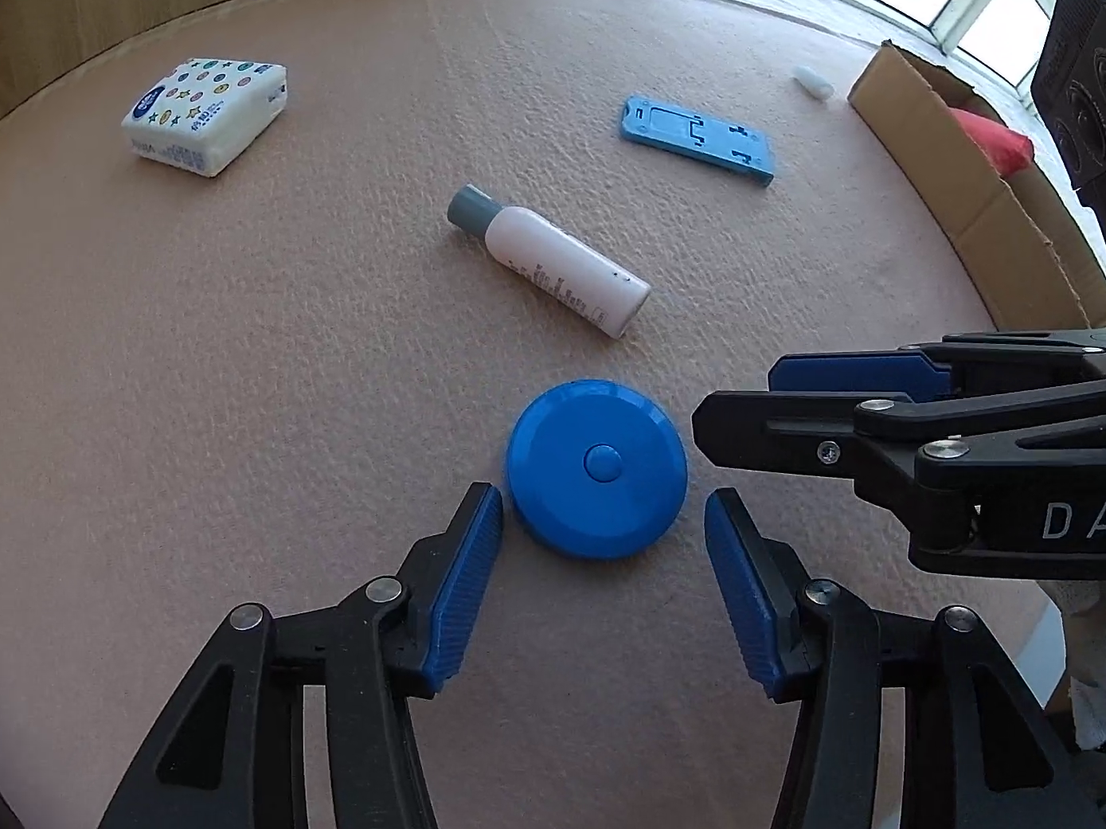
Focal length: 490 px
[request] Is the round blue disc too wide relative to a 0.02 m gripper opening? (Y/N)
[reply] Y.
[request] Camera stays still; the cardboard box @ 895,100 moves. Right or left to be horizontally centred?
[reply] Left.
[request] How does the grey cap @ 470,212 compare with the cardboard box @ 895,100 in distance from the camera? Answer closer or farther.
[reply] Closer.
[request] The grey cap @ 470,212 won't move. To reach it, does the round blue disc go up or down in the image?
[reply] Up.
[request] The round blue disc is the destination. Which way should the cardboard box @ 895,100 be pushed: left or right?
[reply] Left.
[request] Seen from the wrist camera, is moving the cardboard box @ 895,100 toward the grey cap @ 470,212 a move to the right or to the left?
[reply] Left.
